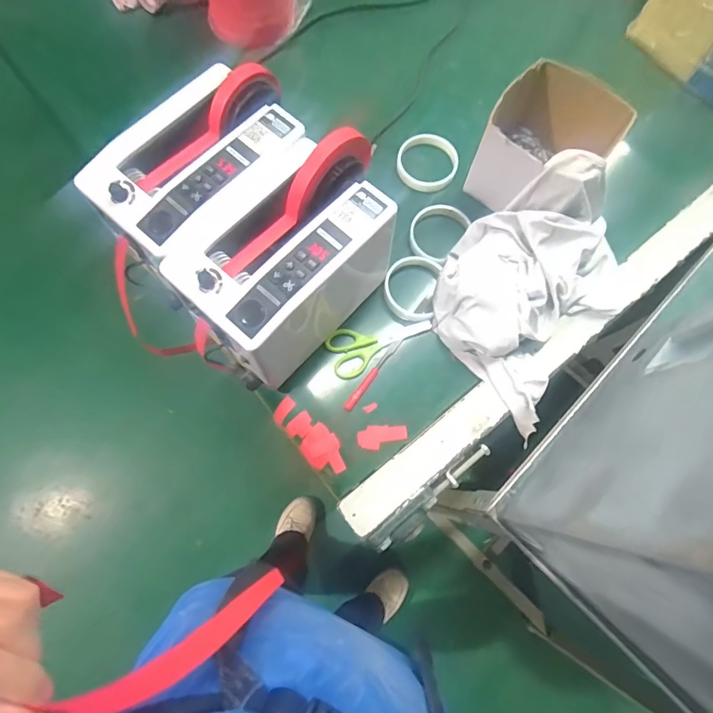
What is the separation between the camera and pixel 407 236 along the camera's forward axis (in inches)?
24.13

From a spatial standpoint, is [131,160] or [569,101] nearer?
[131,160]

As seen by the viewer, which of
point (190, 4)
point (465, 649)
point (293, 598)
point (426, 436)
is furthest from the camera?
point (465, 649)

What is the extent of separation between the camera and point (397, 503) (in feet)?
1.63

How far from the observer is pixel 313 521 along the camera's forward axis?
113.6cm

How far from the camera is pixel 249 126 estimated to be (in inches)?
18.79

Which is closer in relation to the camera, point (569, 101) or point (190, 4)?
point (569, 101)

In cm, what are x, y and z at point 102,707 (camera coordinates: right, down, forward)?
(-11.2, 15.5, 19.9)

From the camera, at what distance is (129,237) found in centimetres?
43.5

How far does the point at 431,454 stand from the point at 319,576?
749 millimetres

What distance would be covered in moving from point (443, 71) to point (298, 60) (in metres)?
0.22

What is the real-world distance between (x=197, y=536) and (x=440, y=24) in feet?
4.35

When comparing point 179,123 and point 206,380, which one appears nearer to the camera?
point 179,123

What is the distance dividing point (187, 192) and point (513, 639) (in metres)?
1.25

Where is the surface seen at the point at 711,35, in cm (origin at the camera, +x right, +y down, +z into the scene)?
(49.4, -44.7, 62.9)

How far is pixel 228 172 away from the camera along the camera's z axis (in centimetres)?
45.9

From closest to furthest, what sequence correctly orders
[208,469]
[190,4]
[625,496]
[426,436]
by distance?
1. [625,496]
2. [426,436]
3. [190,4]
4. [208,469]

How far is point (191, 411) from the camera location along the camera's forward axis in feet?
4.52

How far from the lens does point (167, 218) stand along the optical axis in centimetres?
44.2

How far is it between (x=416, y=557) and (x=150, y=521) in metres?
0.77

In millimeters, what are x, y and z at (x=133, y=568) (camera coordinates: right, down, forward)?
(-621, 589, 1252)

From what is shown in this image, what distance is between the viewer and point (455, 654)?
44.21 inches

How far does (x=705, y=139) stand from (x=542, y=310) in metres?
0.46
